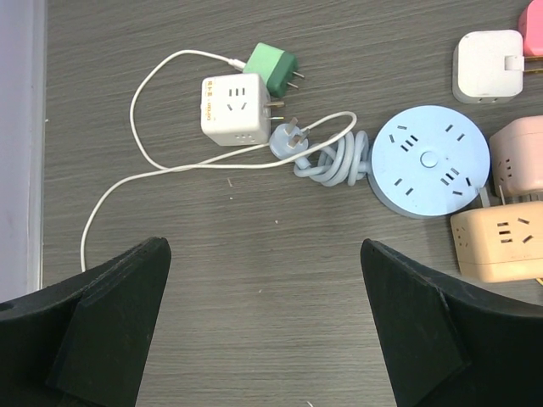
<question>Tell me how far into the scene the round pale blue socket sits, measured from the camera. In cm, please. Leave out the unit.</question>
<answer>29</answer>
<question>Would you need to slide right to line up with the round pale blue socket?</question>
<answer>yep</answer>
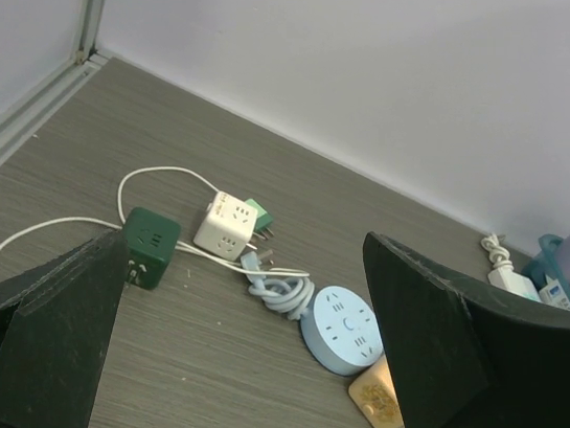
<question>Tell me how far into the scene the dark green cube plug at (152,233) sits, measured from the camera. In cm, please. Leave out the unit.</question>
<answer>42</answer>
<question>Would you need to slide right to line up with the dark green cube plug at (152,233)?</question>
<answer>nope</answer>
